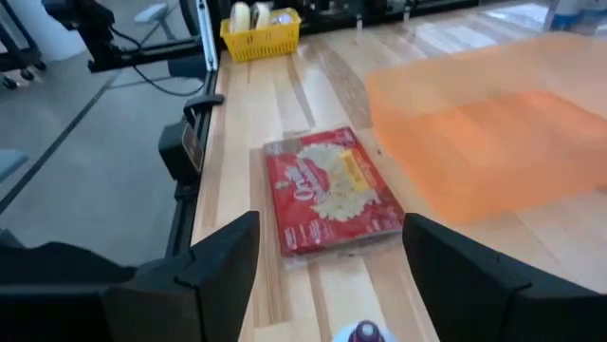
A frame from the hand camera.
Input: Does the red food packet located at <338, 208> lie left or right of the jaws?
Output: right
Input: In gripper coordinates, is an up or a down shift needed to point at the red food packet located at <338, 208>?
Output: down
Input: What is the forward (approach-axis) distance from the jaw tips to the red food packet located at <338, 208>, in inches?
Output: approx. 5.5 inches
